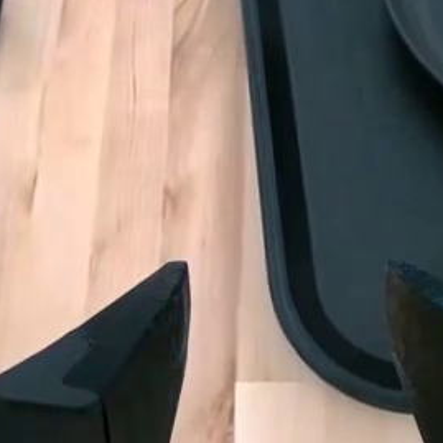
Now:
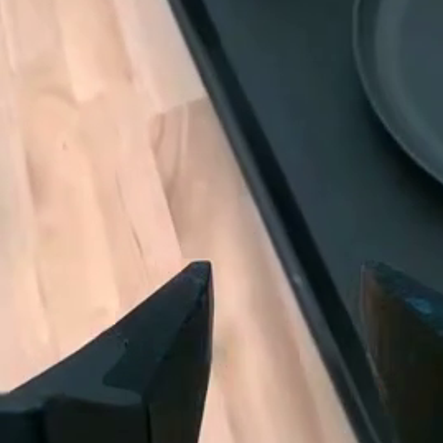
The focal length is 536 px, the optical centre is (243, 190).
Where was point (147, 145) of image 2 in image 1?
[170, 6]
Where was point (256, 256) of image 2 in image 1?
[233, 121]
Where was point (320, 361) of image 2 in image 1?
[260, 225]
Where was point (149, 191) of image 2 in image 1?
[158, 46]
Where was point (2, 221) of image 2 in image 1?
[28, 47]
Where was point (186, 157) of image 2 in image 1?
[201, 23]
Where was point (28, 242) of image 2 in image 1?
[43, 69]
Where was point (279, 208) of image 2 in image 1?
[266, 79]
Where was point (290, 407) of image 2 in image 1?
[219, 258]
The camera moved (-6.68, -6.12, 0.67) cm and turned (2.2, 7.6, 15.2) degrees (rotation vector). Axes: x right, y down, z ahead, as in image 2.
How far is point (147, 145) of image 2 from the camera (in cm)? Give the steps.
In image 1: (170, 6)
Lens distortion: small
With the camera's turn undone = (170, 6) rotated by (-2.2, -7.6, -15.2) degrees = (53, 58)
Shift in x = 53 − 147 = -94 px
Pixels from centre = 53 − 243 = -190 px
Depth = (focal length × move right − pixels from centre × move ahead) ÷ shift = (536 × (-6.68) − (-190) × 0.67) ÷ (-94) = (-3580.48 − (-127.3)) ÷ (-94) = -3453.18 ÷ (-94) = 36.7 cm
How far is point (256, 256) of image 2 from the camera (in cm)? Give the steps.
In image 1: (233, 121)
Lens distortion: small
With the camera's turn undone = (233, 121) rotated by (-2.2, -7.6, -15.2) degrees = (147, 155)
Shift in x = 147 − 256 = -109 px
Pixels from centre = 147 − 243 = -96 px
Depth = (focal length × move right − pixels from centre × move ahead) ÷ shift = (536 × (-6.68) − (-96) × 0.67) ÷ (-109) = (-3580.48 − (-64.32)) ÷ (-109) = -3516.16 ÷ (-109) = 32.3 cm
